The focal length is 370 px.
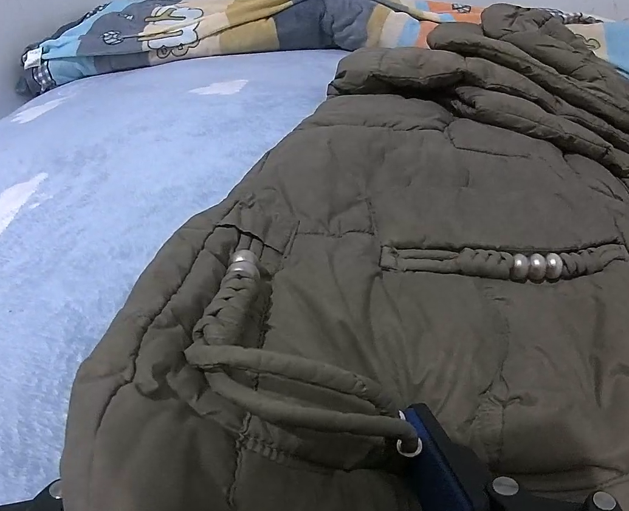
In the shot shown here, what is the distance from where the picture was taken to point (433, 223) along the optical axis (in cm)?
16.1

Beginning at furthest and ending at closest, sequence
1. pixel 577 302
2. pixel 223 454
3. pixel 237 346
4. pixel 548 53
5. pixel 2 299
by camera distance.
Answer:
pixel 548 53
pixel 2 299
pixel 577 302
pixel 237 346
pixel 223 454

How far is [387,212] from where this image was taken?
16.7cm

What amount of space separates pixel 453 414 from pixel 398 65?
0.892 ft

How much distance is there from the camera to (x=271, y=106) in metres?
0.362

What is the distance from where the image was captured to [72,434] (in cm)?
7.0

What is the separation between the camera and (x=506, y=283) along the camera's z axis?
0.471 feet

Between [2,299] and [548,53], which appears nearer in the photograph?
[2,299]

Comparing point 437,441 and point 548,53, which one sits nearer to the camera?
point 437,441

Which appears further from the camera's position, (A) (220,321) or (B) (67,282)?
(B) (67,282)

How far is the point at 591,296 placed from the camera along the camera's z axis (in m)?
0.135

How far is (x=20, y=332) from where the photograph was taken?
13.7 centimetres

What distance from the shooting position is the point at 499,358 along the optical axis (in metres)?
0.117

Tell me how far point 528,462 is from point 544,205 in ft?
0.440

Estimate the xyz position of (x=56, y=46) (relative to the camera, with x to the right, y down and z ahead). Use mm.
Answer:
(-559, -507, 601)

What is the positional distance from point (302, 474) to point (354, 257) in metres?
0.087

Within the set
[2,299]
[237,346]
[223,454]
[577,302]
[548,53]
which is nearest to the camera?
[223,454]

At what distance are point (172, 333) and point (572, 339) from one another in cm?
14.6

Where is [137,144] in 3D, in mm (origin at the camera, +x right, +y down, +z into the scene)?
(-155, -104, 300)

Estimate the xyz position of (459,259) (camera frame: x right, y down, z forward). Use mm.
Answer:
(60, 0, 147)

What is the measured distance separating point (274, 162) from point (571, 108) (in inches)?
10.19

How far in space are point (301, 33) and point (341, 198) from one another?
0.623 meters

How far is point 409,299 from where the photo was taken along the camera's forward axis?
133 millimetres
